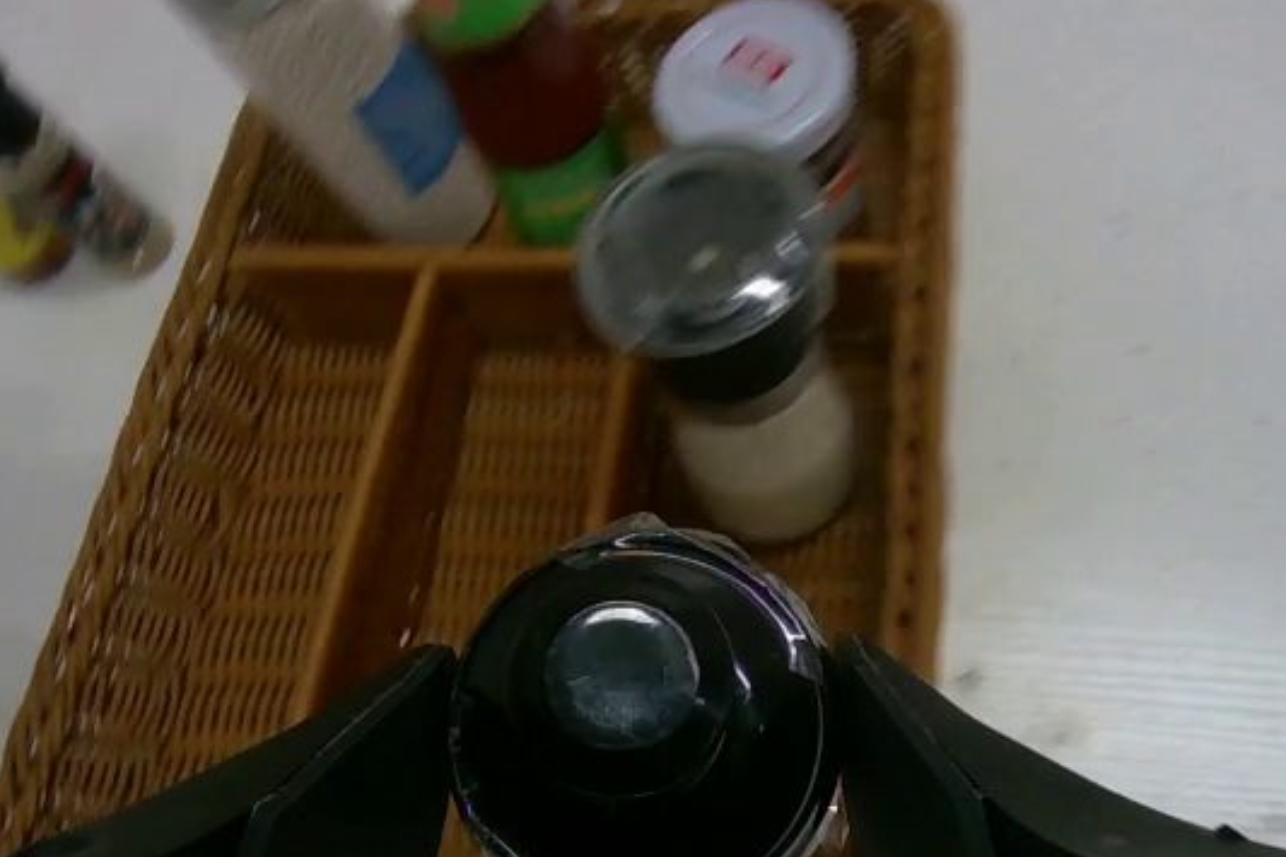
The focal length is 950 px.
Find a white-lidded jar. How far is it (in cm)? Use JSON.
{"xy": [761, 73], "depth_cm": 29.2}
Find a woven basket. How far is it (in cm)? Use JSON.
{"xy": [256, 602], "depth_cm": 37.3}
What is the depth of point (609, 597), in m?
0.13
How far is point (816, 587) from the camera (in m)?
0.33
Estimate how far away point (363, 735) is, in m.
0.10
